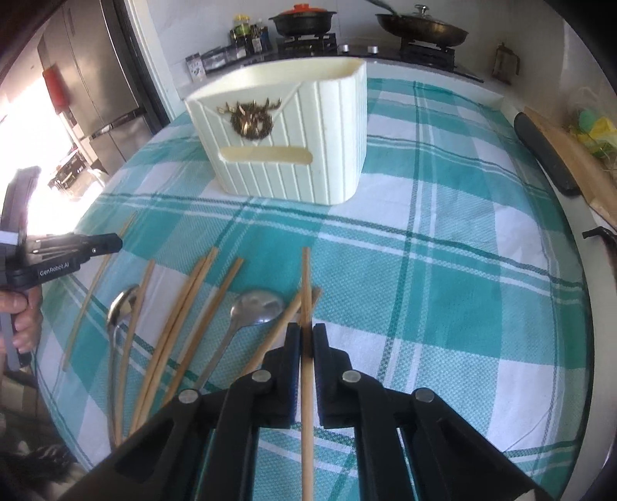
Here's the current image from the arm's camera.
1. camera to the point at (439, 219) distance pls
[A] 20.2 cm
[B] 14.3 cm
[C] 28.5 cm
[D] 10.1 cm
A
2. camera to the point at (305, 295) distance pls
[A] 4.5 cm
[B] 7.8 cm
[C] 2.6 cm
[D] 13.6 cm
D
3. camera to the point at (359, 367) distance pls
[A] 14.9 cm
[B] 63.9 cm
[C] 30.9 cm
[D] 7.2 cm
A
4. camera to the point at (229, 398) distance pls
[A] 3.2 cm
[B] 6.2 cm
B
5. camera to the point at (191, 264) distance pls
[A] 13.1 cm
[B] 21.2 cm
B
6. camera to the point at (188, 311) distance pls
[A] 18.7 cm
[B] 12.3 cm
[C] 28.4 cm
A
